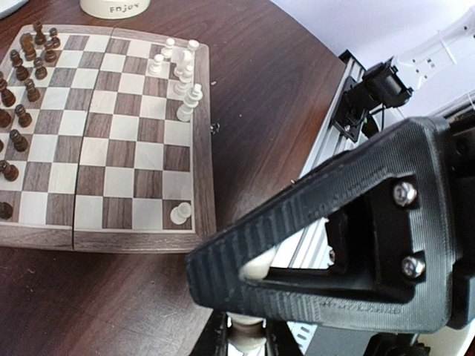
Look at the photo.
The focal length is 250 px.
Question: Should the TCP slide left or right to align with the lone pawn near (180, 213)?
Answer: left

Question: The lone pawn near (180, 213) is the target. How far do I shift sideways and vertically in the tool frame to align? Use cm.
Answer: left 6.4 cm, down 3.5 cm

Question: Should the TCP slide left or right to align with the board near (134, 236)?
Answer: left

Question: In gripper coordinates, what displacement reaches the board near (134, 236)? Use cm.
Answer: left 10.5 cm, down 4.6 cm, forward 11.4 cm

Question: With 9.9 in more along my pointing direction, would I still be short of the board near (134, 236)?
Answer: no

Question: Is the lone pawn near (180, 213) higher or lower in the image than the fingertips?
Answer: higher

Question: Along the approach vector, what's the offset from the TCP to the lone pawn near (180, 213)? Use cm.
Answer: 13.9 cm

